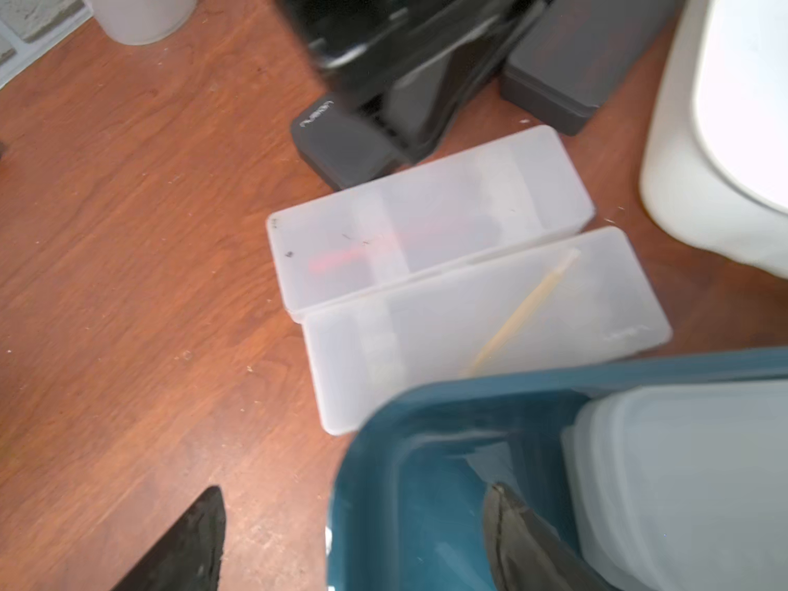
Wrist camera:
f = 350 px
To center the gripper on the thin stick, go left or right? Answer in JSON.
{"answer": "right"}
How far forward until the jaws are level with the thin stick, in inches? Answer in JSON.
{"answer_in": 5.4}
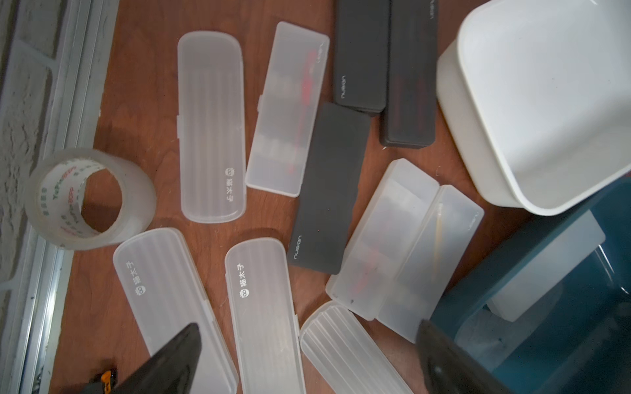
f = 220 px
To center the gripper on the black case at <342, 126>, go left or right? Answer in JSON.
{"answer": "right"}
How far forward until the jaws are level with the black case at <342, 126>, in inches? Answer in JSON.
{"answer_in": 9.0}
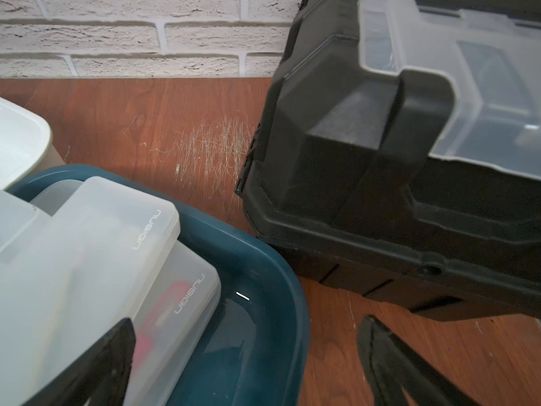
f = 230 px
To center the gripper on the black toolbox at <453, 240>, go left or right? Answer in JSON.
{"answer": "right"}
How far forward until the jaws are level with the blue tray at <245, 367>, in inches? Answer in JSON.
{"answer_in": 1.5}
